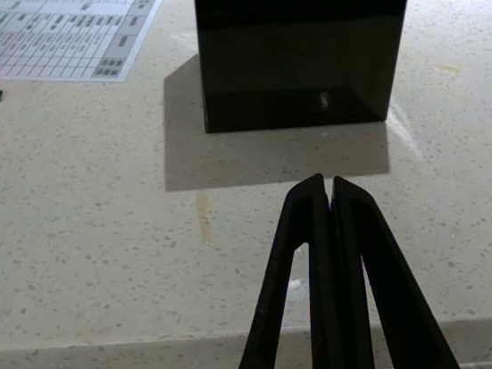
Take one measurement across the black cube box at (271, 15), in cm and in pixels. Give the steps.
True size ≈ 12.9 cm
Endpoints: (196, 15), (404, 15)
Size in the image = 404 - 196 = 208 px
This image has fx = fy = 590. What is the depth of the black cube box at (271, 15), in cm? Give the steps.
Distance from the camera = focal length * true size / size in the image = 590 * 12.9 / 208 = 36.6 cm
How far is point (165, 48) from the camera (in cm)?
51.3
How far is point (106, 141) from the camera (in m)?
0.41
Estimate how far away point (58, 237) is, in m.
0.33
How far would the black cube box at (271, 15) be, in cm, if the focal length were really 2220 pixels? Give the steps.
Distance from the camera = focal length * true size / size in the image = 2220 * 12.9 / 208 = 137.7 cm
